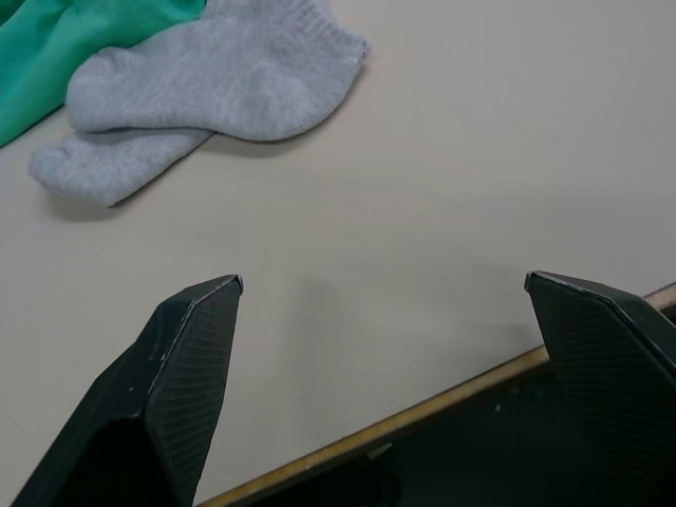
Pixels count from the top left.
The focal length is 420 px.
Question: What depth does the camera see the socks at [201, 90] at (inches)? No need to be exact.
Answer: approx. 8 in

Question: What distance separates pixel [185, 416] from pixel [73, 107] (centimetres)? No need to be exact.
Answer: approx. 21 cm

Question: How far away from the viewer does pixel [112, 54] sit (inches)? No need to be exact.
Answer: approx. 9 in

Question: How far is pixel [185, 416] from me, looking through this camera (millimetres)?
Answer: approx. 64 mm

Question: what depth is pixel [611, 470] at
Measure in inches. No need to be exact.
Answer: approx. 3 in

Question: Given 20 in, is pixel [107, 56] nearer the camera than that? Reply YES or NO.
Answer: YES

